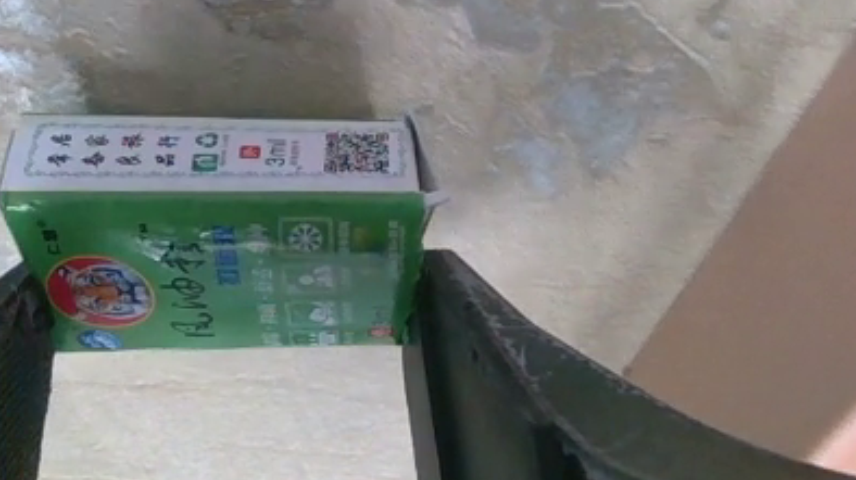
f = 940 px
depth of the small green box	12.3 centimetres
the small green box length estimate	5.3 centimetres
